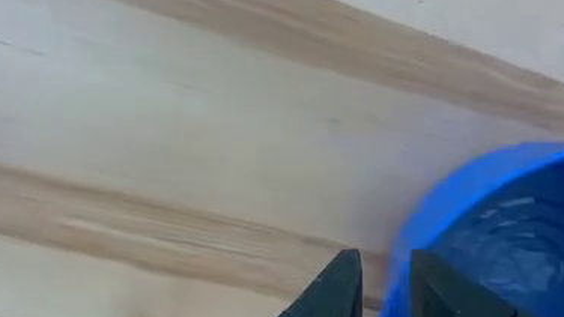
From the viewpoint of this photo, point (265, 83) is 14.8 cm away.
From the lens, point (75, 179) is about 16.1 cm away.
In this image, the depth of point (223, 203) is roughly 16.0 cm.
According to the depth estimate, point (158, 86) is 15.1 cm from the camera.
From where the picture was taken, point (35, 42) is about 15.0 cm away.
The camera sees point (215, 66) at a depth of 14.8 cm.
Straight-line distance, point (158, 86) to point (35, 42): 3.5 cm.
